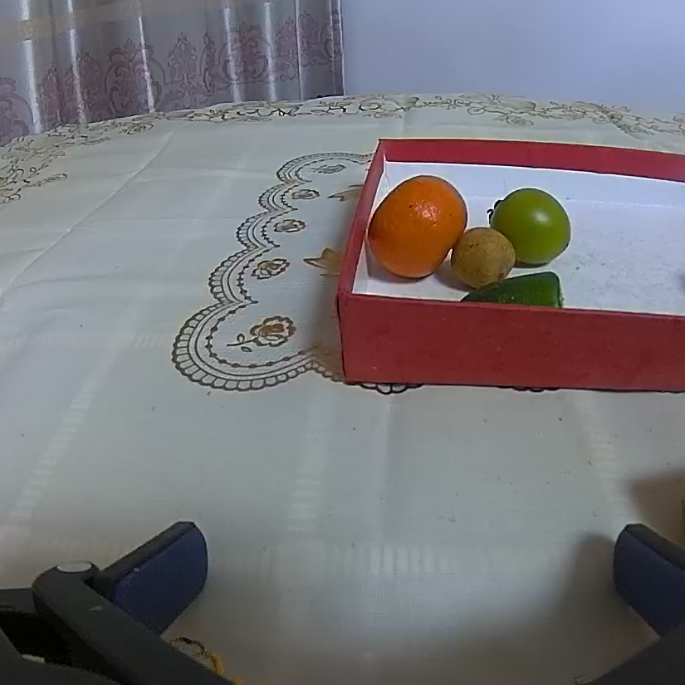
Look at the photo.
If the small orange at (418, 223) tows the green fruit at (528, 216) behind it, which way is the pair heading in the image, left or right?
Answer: left
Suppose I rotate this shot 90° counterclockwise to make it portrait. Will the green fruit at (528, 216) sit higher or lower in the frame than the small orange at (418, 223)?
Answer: higher
